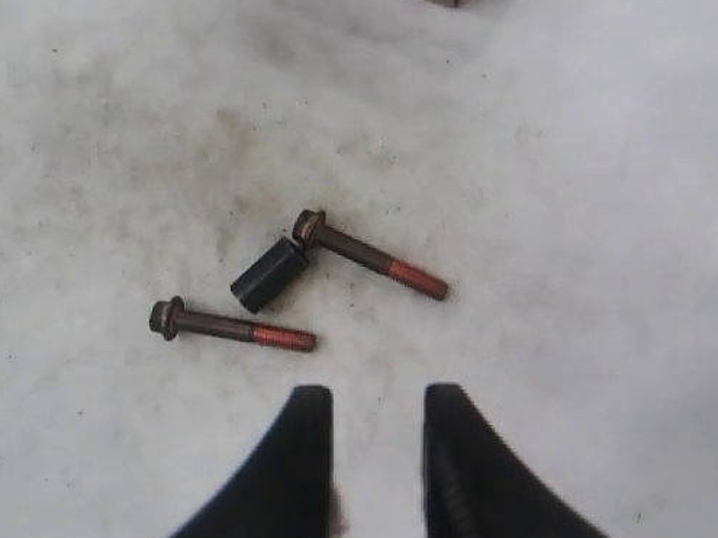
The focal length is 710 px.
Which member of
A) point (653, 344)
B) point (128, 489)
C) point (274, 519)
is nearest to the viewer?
point (274, 519)

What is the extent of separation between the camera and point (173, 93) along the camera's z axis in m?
0.35

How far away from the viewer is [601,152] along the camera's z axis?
12.28 inches

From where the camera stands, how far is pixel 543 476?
0.999 ft

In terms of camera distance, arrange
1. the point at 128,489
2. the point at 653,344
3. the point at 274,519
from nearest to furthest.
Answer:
the point at 274,519, the point at 653,344, the point at 128,489

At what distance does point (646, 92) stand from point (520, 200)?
0.07 metres

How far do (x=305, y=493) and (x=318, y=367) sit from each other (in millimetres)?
241

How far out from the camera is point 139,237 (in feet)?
1.13

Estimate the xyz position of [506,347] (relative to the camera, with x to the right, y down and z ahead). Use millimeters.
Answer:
(65, 34, 311)

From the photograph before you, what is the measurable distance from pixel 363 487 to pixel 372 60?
0.641 feet

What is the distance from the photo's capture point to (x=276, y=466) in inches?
3.50

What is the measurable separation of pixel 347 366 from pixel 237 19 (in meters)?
0.18

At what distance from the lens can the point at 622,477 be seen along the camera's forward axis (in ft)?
0.98

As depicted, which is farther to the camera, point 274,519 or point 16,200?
point 16,200

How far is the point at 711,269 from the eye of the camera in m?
0.30

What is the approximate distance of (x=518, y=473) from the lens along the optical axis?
0.09 meters

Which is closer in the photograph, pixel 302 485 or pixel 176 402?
pixel 302 485

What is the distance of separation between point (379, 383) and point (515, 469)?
0.759 ft

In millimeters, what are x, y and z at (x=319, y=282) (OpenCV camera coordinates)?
(-18, 6, 327)

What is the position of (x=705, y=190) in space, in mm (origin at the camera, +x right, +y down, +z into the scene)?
(150, -34, 303)

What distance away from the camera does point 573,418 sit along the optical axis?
0.998 ft

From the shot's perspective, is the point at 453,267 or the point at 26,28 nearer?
the point at 453,267

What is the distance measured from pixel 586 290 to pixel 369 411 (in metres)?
0.11
